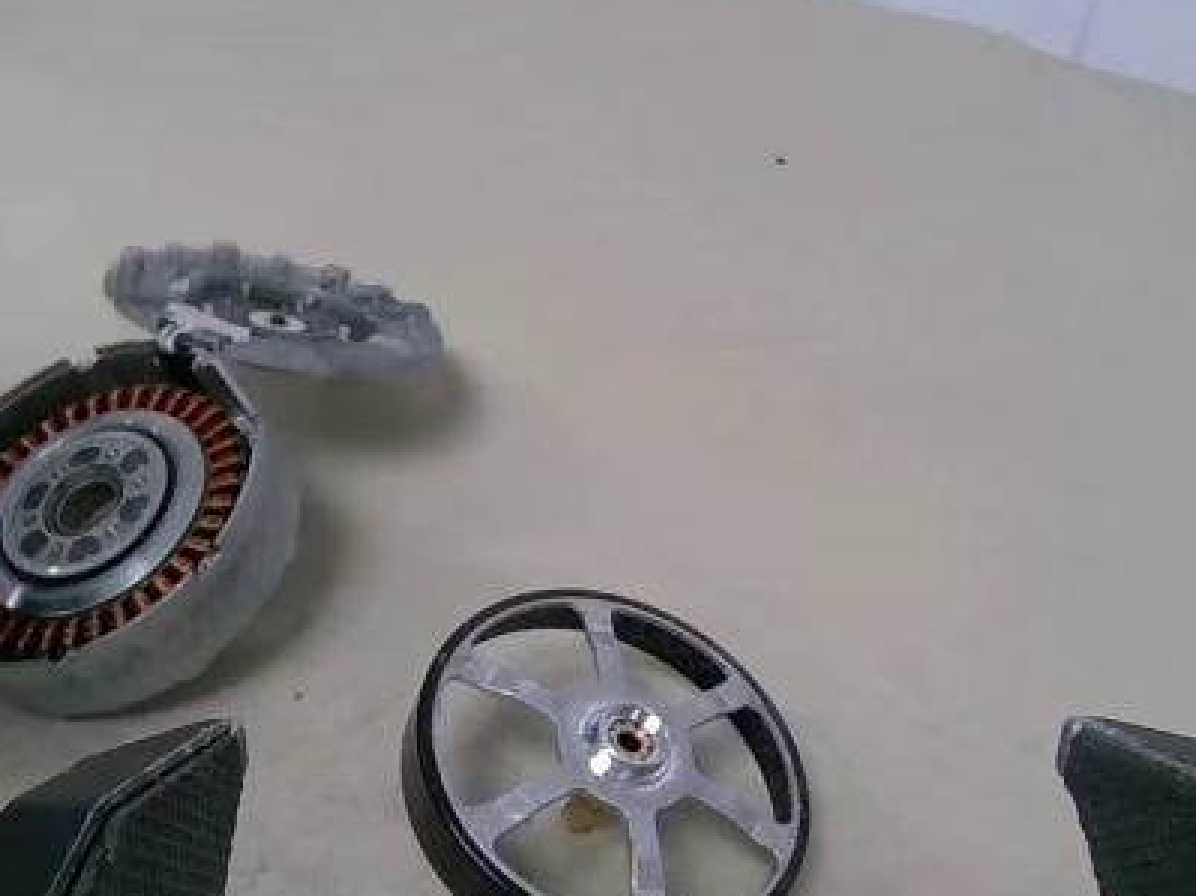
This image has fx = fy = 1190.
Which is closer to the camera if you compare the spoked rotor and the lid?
The spoked rotor
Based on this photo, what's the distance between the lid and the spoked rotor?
14.9 cm
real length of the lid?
8.9 cm
